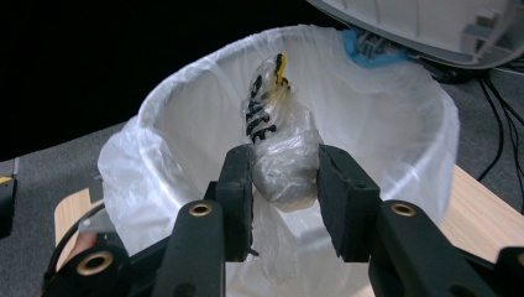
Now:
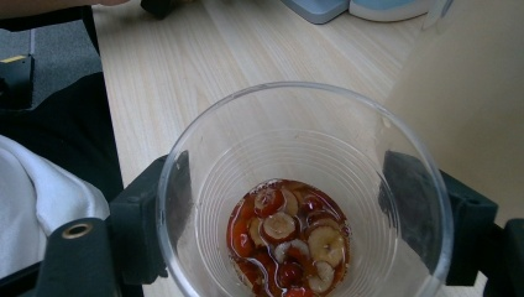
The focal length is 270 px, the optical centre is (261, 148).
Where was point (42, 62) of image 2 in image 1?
[25, 183]
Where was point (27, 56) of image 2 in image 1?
[11, 177]
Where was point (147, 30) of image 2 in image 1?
out of view
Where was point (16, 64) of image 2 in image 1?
[1, 188]
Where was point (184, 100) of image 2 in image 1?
out of view
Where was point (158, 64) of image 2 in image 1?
out of view
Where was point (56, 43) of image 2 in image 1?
[39, 161]
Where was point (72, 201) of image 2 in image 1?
out of view
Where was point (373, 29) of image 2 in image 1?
out of view
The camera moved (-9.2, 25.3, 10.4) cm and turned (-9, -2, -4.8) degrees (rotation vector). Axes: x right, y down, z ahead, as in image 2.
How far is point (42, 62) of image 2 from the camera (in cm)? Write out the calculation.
Match in image 1: (25, 183)
Lens distortion: small
Corrected for the turn = (25, 183) rotated by (9, 2, 4.8) degrees = (41, 121)
Shift in y = 121 - 62 = 59 px
Pixels from centre = 121 - 148 = -27 px
Depth = (focal length · move down - pixels from centre · move ahead) / shift = (270 · 25.3 - (-27) · 10.4) / 59 = (6831 - (-280.8)) / 59 = 7111.8 / 59 = 120.5 cm
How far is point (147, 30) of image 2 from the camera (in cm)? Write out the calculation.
Match in image 1: out of view, so can't triangulate
Depth by eye ≈ 25.3 cm
